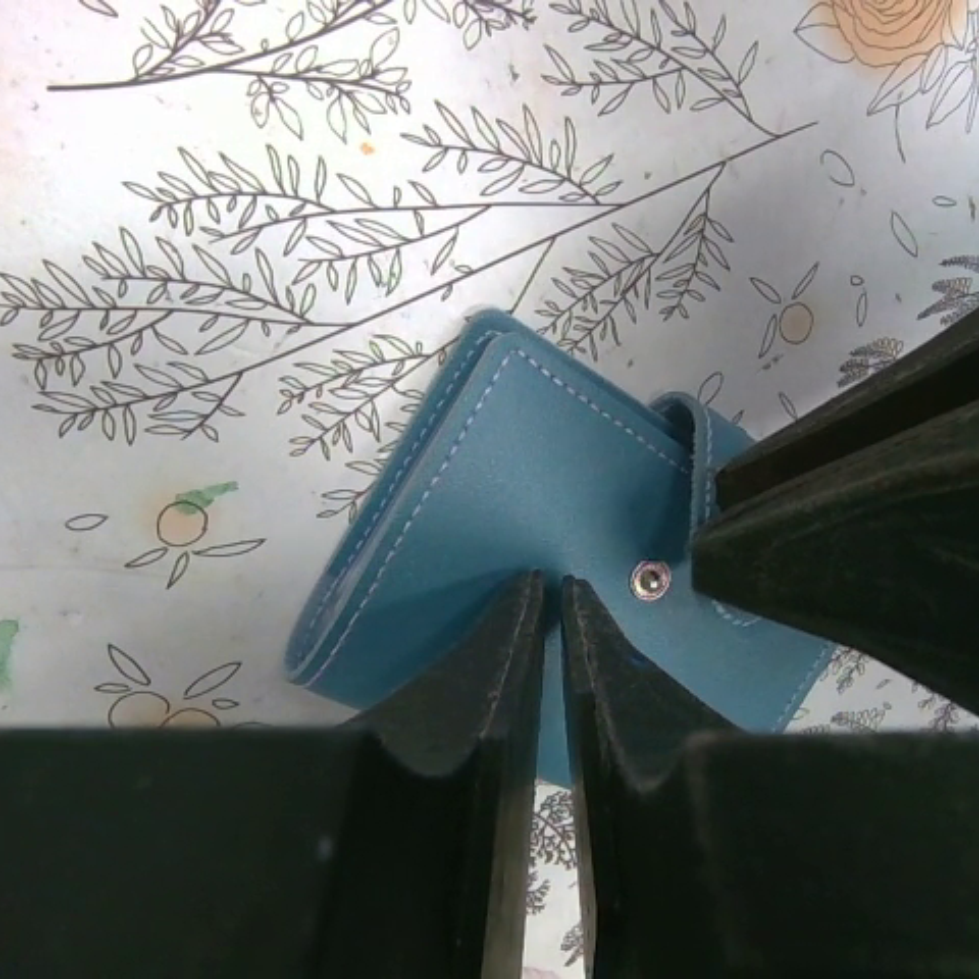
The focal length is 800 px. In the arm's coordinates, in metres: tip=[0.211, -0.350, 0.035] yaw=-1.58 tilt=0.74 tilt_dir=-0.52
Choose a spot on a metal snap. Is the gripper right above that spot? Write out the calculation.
Metal snap: pixel (649, 582)
Spot straight below the gripper: (550, 593)
Gap right in the image ≈ 0.021 m
Gap up in the image ≈ 0.000 m
Image right, in the arm's axes = (cos(yaw), sin(yaw)) = (cos(-1.58), sin(-1.58)) = (-0.009, -1.000)
Image up, in the arm's axes = (-sin(yaw), cos(yaw)) = (1.000, -0.009)
Move = gap right × image right + gap up × image up = 0.021 × (-0.009, -1.000) + 0.000 × (1.000, -0.009) = (0.000, -0.021) m
New position = tip + move = (0.211, -0.350) + (0.000, -0.021) = (0.211, -0.371) m
Length of the move = √(0.000² + (-0.021)²) = 0.021 m
Lined up (within 0.02 m)? 0.021 ≥ 0.02, so no
